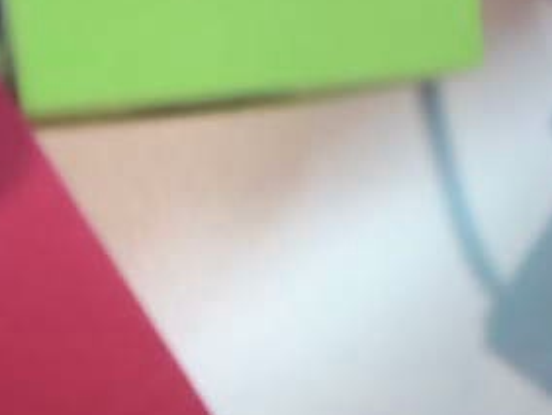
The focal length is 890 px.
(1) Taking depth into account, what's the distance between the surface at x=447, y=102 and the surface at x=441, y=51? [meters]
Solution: 0.061m
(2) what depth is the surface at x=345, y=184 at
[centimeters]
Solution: 14.8cm
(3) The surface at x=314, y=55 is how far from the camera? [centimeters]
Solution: 8.9cm
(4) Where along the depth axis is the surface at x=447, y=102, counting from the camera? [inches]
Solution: 6.1in
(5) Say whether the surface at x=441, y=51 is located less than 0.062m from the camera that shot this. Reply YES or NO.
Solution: NO
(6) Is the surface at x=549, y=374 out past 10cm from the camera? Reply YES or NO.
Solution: YES
